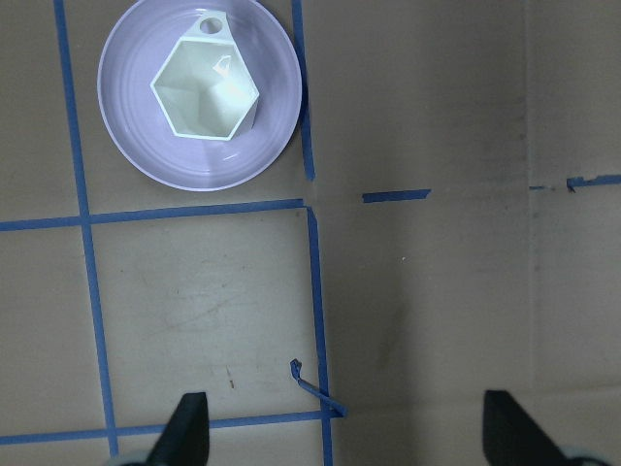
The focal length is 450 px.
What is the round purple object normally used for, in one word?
Serving
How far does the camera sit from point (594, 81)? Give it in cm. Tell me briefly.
About 47.6 cm.
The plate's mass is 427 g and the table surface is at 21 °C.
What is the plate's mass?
427 g
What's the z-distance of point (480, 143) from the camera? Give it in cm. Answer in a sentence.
It's roughly 47.9 cm from the lens.
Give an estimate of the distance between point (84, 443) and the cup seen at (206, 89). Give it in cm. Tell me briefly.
Estimated: 41.3 cm.
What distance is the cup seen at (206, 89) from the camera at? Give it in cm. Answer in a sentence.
That's 45.8 cm.
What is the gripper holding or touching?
The gripper isn't holding or touching anything.
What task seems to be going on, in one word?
Tidying
